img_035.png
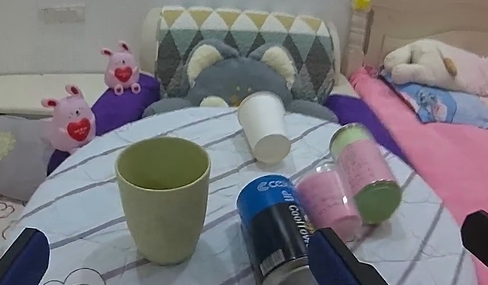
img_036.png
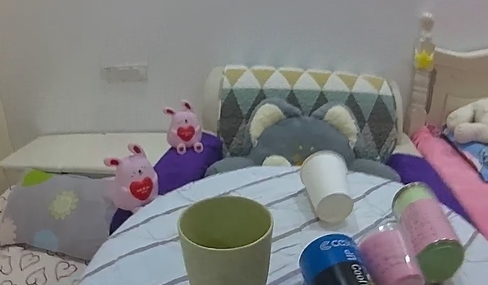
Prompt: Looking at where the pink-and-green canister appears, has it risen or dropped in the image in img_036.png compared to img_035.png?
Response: dropped

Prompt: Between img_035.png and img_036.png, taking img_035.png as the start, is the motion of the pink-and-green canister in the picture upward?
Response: no

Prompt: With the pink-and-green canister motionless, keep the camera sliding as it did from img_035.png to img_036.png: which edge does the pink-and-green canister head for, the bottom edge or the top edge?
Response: the bottom edge

